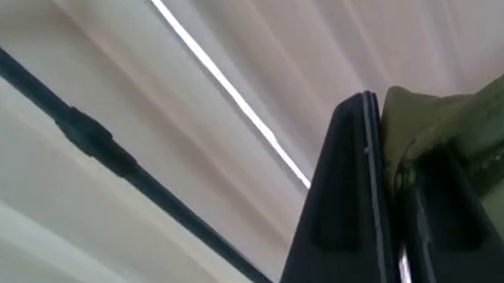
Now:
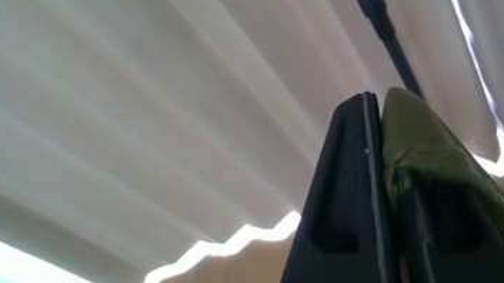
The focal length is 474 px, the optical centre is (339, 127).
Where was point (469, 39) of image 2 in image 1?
[272, 139]
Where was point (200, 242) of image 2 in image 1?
out of view
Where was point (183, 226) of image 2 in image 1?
out of view
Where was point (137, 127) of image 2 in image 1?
out of view
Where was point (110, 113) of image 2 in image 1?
out of view
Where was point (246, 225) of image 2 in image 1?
out of view
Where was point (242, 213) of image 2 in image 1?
out of view
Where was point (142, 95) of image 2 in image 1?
out of view
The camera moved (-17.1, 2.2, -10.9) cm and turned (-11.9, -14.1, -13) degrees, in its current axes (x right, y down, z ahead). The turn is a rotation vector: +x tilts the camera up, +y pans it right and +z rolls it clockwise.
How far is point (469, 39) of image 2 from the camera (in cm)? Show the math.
Match in image 1: (272, 139)
Lens distortion: small
With the camera's turn undone = (272, 139) rotated by (11.9, 14.1, 13) degrees = (399, 38)
Parallax in x = 399 - 469 = -70 px
Pixels from centre = 399 - 339 = 60 px
Depth = (focal length · move right - pixels from centre · move ahead) / parallax = (474 · (-17.1) - 60 · (-10.9)) / (-70) = (-8105.4 - (-654)) / (-70) = -7451.4 / (-70) = 106.4 cm
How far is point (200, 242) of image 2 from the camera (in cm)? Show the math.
Match in image 1: out of view, so can't triangulate
Estimated depth ≈ 160.8 cm
